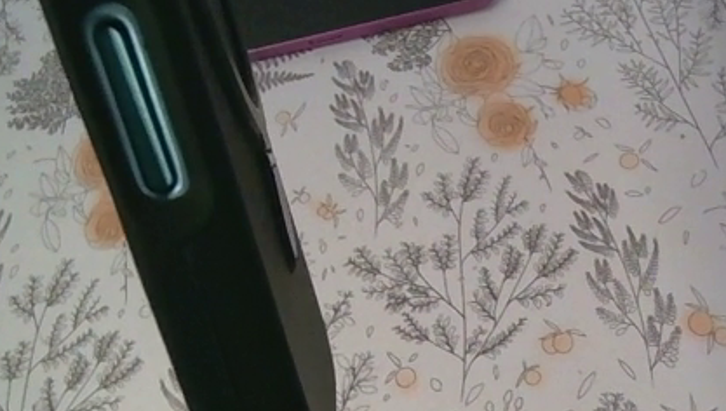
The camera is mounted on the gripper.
> Depth to the spot at pixel <526, 169>, please.
A. 19.8 centimeters
B. 36.1 centimeters
B
> Please give distance of the spot at pixel <373, 40> from the spot at pixel <598, 154>.
A. 14.1 centimeters
B. 8.5 centimeters
A
> Is the spot at pixel <373, 40> in front of the spot at pixel <387, 213>, as seen from the camera?
A. Yes
B. No
B
> the spot at pixel <457, 403> further from lens than the spot at pixel <598, 154>
A. Yes
B. No
B
> distance camera the spot at pixel <413, 103>
A. 20.0 centimeters
B. 39.6 centimeters
B
> distance from camera to the spot at pixel <73, 397>?
A. 35.5 centimeters
B. 24.0 centimeters
C. 16.2 centimeters
A
> Calculate the distance from the spot at pixel <457, 403> to the spot at pixel <413, 103>.
A. 7.4 centimeters
B. 16.1 centimeters
B
